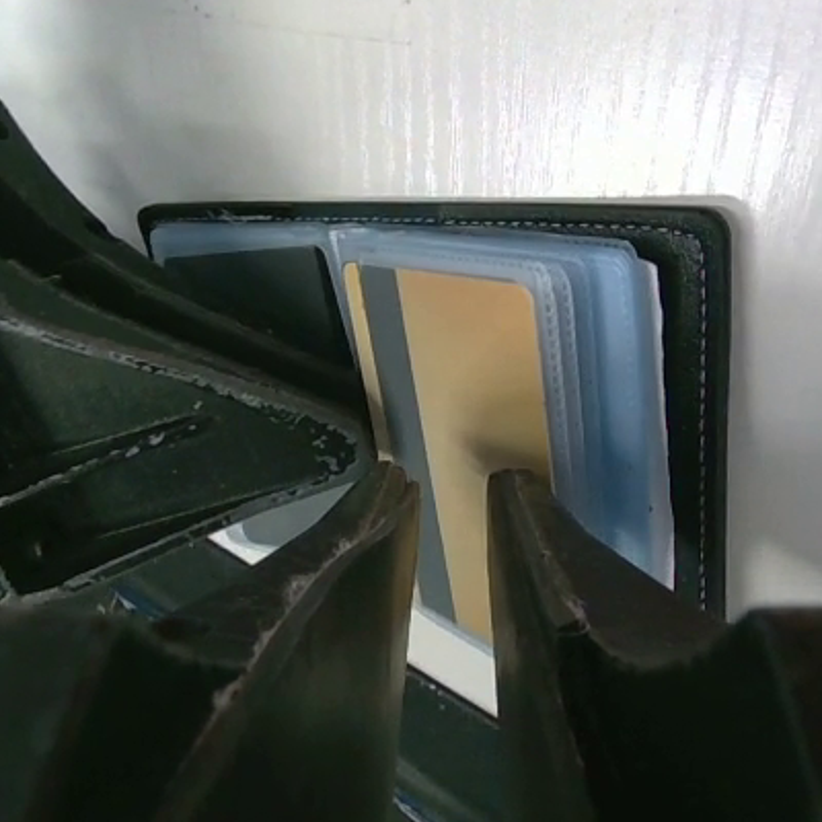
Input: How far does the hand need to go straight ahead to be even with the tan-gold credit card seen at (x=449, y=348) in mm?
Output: 26 mm
